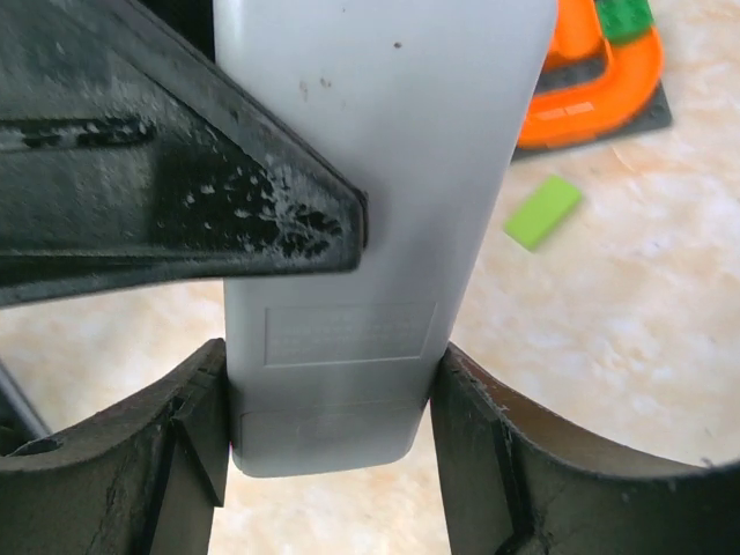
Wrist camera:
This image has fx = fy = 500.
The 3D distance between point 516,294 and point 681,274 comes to 0.100m.
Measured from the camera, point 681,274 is 0.322m away.
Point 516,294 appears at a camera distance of 0.351m.
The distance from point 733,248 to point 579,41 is 0.174m.
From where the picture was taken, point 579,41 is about 0.362m away.
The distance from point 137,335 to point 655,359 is 0.410m.
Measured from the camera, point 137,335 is 0.446m away.
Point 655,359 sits 0.314m from the camera.
